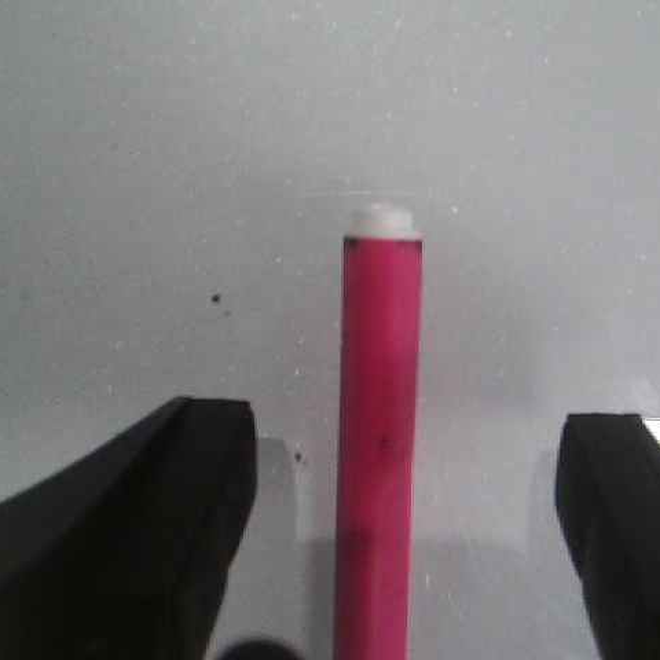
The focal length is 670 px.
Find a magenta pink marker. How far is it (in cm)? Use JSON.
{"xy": [382, 244], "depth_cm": 13.6}
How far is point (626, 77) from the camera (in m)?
0.142
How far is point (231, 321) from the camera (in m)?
0.144
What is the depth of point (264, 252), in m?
0.143
